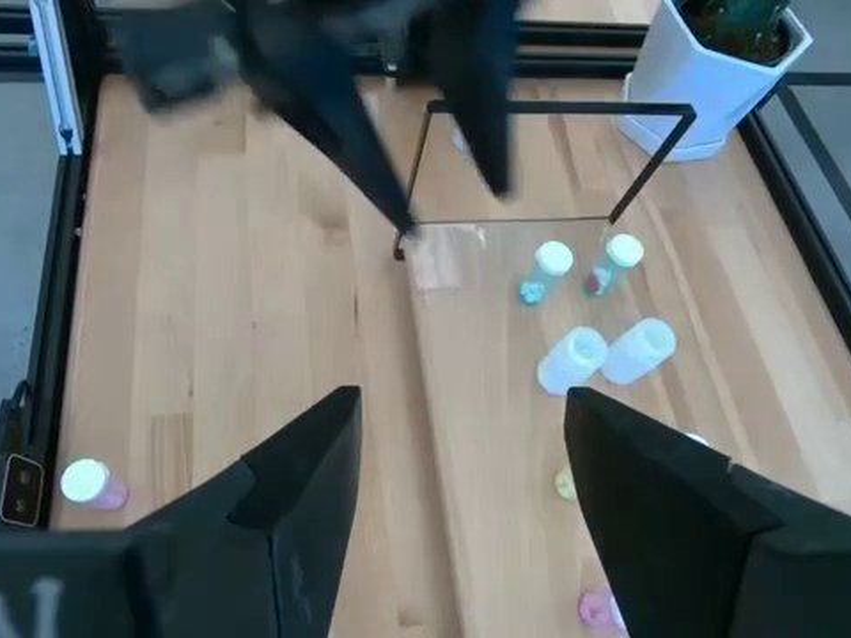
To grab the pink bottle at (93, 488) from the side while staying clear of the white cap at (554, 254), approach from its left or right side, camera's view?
Left.

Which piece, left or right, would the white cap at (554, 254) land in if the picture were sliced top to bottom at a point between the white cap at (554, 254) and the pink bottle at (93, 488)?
Right.

